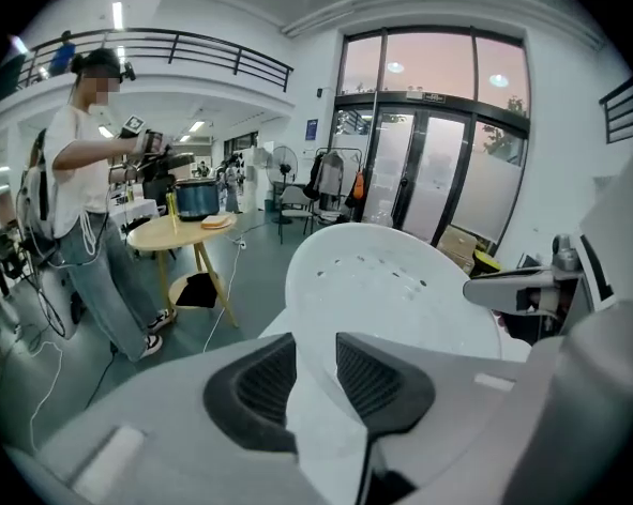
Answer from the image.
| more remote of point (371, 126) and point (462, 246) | point (371, 126) |
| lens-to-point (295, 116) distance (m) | 3.04 |
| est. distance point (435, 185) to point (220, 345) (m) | 3.31 |
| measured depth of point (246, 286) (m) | 1.39 |
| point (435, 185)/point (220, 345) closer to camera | point (220, 345) |
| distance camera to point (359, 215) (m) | 3.18 |
